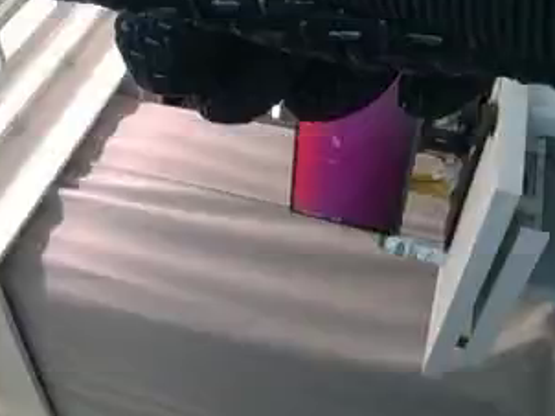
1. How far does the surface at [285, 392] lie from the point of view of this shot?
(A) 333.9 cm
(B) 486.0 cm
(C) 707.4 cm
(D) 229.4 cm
A
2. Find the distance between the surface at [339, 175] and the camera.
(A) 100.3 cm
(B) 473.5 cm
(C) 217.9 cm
C
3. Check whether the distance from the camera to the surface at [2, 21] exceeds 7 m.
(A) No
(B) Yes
A
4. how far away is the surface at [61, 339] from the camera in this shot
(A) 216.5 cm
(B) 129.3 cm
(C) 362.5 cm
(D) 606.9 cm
C
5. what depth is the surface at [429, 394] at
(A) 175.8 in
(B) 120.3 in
B
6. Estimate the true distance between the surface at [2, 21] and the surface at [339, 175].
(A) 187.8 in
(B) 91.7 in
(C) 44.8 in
B
